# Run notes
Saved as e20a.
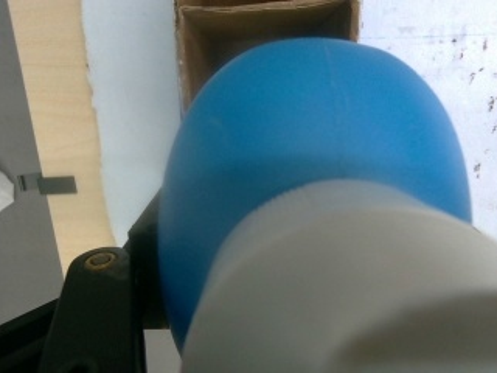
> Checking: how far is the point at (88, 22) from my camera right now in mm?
The distance between the lens and the point at (88, 22) is 349 mm.
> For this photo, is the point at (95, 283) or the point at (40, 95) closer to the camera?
Between the point at (95, 283) and the point at (40, 95), the one that comes first in depth is the point at (95, 283).
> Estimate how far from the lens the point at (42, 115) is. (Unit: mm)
In camera coordinates, the point at (42, 115) has a depth of 385 mm.
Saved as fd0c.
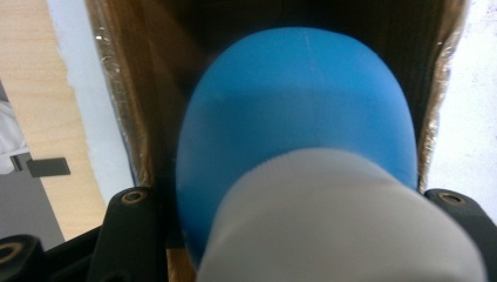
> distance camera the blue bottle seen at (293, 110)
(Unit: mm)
The blue bottle seen at (293, 110) lies at roughly 75 mm from the camera.
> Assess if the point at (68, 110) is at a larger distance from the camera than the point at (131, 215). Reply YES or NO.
YES
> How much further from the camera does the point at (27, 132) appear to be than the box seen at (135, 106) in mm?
Relative to the box seen at (135, 106), the point at (27, 132) is further back by 194 mm.
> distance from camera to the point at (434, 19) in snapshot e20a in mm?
The estimated depth of the point at (434, 19) in snapshot e20a from the camera is 328 mm.
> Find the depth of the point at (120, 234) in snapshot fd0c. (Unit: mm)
The depth at the point at (120, 234) in snapshot fd0c is 72 mm.
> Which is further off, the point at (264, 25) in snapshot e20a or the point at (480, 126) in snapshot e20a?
In terms of distance to the camera, between the point at (264, 25) in snapshot e20a and the point at (480, 126) in snapshot e20a the larger belongs to the point at (480, 126) in snapshot e20a.
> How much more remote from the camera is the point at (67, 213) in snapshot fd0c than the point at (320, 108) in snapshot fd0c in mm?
The point at (67, 213) in snapshot fd0c sits deeper in the scene than the point at (320, 108) in snapshot fd0c, by 239 mm.
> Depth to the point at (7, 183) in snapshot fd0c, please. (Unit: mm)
The range from the camera to the point at (7, 183) in snapshot fd0c is 1048 mm.
